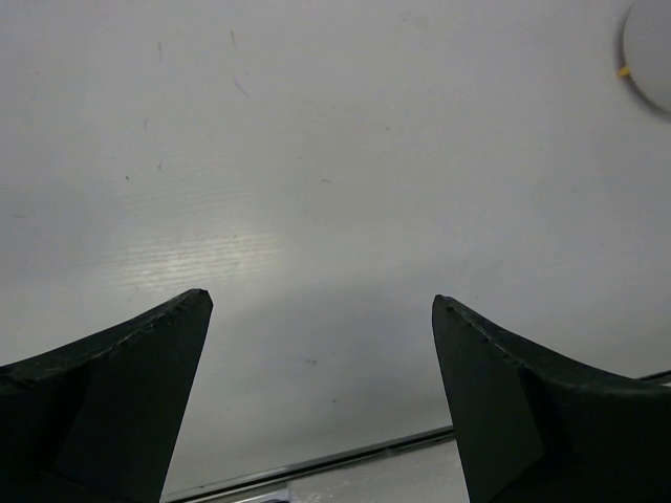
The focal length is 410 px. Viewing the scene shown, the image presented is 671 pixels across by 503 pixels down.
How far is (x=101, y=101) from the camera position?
1.132 feet

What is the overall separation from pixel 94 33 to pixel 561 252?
469mm

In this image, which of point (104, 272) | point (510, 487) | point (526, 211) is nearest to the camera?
point (510, 487)

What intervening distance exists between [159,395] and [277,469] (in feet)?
0.91

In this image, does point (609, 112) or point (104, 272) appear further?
point (609, 112)

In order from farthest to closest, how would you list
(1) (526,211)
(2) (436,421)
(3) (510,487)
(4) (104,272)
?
(1) (526,211) → (2) (436,421) → (4) (104,272) → (3) (510,487)

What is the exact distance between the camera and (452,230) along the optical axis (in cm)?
38.5

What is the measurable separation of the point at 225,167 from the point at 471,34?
273mm

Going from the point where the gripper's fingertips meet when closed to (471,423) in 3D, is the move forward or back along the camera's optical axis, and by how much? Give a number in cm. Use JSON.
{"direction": "back", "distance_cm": 4.4}

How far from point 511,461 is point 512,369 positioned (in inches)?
0.74

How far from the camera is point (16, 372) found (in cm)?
7.4

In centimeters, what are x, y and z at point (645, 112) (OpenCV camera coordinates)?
(32.4, -14.9, 42.6)

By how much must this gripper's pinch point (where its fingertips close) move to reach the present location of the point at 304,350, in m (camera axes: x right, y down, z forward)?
(-0.021, 0.066, 0.208)

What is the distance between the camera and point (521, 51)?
1.342 feet

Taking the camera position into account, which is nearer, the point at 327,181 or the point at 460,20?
the point at 327,181

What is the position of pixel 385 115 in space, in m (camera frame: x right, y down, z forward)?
(0.046, -0.130, 0.383)

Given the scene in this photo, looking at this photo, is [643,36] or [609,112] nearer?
[643,36]

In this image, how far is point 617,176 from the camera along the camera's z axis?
0.42 metres

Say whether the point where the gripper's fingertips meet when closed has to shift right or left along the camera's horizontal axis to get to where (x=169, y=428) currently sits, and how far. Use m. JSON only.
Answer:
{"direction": "left", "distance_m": 0.042}

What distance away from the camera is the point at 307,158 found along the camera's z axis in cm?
36.9

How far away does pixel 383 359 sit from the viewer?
0.37 meters

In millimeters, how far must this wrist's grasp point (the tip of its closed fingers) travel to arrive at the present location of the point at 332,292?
216

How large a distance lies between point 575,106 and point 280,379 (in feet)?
1.29

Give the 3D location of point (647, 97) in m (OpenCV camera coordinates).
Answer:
(0.316, -0.160, 0.413)

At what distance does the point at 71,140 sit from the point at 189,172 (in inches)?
3.85

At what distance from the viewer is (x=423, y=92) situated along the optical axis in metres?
0.39

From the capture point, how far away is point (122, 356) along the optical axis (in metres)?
0.09
